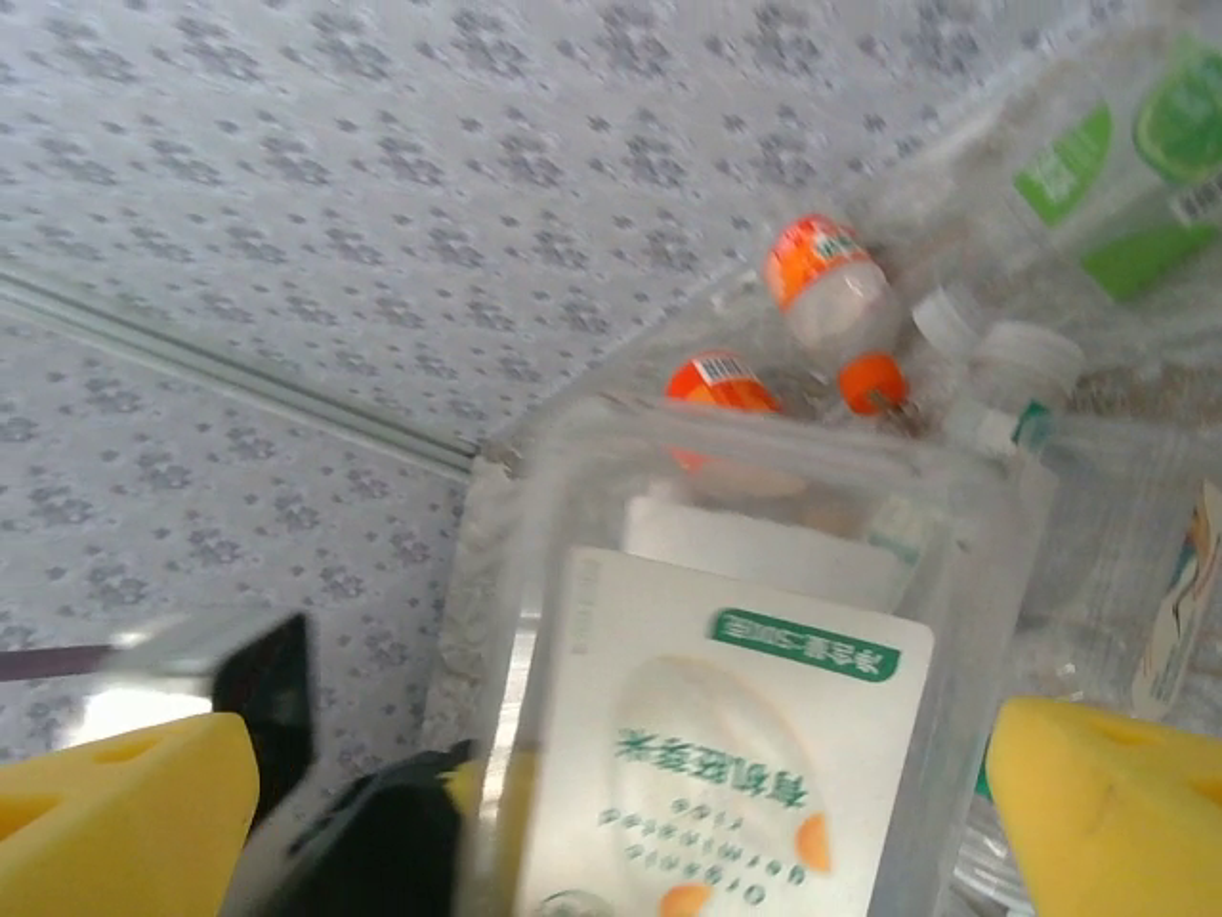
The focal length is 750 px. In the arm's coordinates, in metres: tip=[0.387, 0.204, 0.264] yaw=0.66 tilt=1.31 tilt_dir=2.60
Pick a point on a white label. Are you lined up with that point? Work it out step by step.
White label: at (732, 717)
Going straight down, the gripper lands at: (894, 803)
Gap right in the picture ≈ -0.013 m
Gap up in the picture ≈ 0.014 m
Picture right, in the arm's axes = (cos(yaw), sin(yaw)) = (cos(0.66), sin(0.66)) = (0.790, 0.613)
Picture up, in the arm's axes = (-sin(yaw), cos(yaw)) = (-0.613, 0.790)
Move = gap right × picture right + gap up × picture up = -0.013 × (0.790, 0.613) + 0.014 × (-0.613, 0.790) = (-0.019, 0.003) m
New position = tip + move = (0.387, 0.204) + (-0.019, 0.003) = (0.368, 0.207) m
Length of the move = √((-0.019)² + 0.003²) = 0.019 m
Lined up (within 0.02 m)? 0.019 < 0.02, so yes
